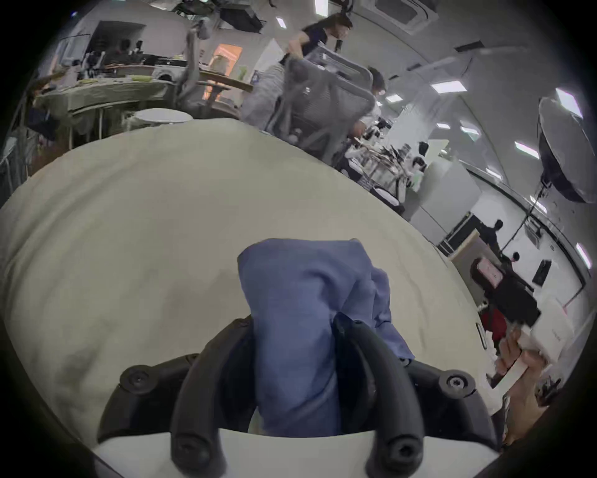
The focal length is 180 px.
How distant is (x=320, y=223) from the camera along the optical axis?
35.9 centimetres

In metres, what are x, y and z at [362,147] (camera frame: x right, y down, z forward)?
(1.315, -1.927, 3.235)

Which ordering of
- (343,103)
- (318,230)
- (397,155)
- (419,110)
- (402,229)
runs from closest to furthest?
(318,230) → (343,103) → (402,229) → (397,155) → (419,110)

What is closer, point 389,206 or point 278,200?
point 278,200

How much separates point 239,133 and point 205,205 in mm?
527

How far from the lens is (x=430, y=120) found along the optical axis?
3.819 m

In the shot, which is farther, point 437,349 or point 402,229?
point 402,229

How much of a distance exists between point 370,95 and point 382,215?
1.861ft

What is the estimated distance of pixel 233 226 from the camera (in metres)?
0.228

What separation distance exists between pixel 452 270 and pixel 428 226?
98.35 inches

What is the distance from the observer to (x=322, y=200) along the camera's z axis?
1.507 feet

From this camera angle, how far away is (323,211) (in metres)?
0.413

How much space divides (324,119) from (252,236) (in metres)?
0.843

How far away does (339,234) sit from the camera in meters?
0.363

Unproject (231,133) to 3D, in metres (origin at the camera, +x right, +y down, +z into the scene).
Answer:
(-0.251, -0.392, 0.550)

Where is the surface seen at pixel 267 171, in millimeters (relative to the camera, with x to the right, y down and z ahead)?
(-81, -177, 432)

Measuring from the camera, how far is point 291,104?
77.2 centimetres

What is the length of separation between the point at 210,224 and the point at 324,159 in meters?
0.961

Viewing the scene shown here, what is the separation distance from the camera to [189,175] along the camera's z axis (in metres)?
0.260

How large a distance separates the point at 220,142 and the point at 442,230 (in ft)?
12.992

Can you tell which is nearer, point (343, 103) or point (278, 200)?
point (278, 200)

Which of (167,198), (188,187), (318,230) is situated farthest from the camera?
(318,230)

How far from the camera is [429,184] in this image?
2756mm
